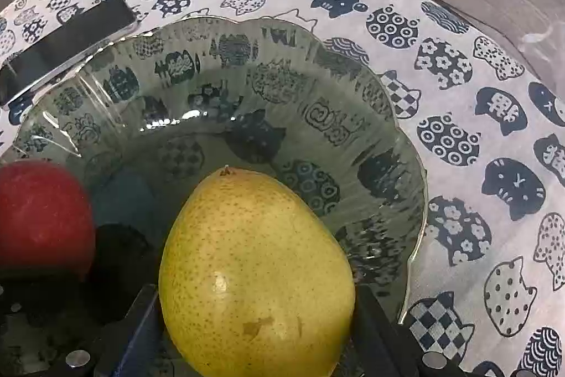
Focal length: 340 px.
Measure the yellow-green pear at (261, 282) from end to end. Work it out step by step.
Actual size ~ 6.0 cm
Opposite edges: (190, 365), (318, 218)
Size in pixels = sqrt((318 - 190)**2 + (365 - 218)**2) = 195 px
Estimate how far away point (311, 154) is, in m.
0.201
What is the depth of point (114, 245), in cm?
19.8
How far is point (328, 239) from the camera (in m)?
0.105
